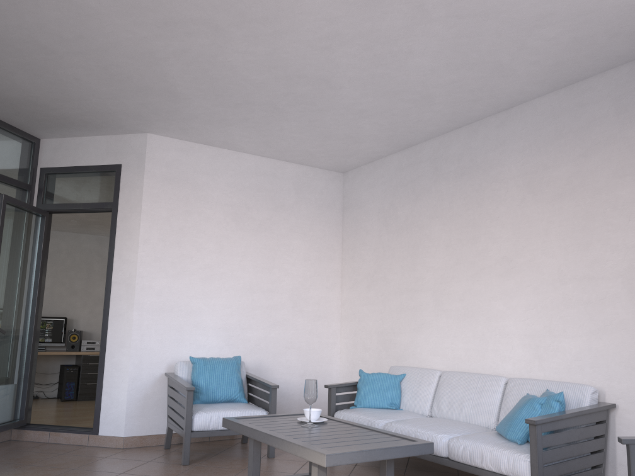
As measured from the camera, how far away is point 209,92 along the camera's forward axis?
441 centimetres

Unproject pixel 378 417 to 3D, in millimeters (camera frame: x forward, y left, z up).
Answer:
(4412, -485, -1420)

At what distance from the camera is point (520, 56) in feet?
12.2

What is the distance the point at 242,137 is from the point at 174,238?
1.18 m

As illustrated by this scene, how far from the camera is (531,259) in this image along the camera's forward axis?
425 centimetres

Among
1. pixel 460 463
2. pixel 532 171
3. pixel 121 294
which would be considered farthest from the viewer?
pixel 121 294

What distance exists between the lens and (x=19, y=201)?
16.3 feet

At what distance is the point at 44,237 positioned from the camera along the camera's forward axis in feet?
17.7

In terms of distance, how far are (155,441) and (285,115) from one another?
314cm

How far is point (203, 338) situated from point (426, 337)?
2130mm

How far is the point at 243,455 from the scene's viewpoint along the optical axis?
476cm

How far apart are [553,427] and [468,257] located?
1.82m

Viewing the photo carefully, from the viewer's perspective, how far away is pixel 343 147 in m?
5.64

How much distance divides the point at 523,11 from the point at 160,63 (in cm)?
241

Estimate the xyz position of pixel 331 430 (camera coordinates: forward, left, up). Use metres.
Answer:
(3.36, -0.08, -1.16)

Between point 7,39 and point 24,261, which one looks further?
point 24,261

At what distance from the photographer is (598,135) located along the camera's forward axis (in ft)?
12.8

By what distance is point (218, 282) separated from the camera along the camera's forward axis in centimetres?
557

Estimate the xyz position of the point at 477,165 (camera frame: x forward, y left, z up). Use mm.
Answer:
(4810, -1381, 621)

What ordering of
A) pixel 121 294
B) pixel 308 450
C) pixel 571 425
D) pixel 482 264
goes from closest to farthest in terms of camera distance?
1. pixel 308 450
2. pixel 571 425
3. pixel 482 264
4. pixel 121 294

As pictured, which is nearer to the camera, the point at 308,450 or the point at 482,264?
the point at 308,450

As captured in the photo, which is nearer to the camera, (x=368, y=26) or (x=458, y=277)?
(x=368, y=26)

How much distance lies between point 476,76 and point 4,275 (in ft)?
13.9
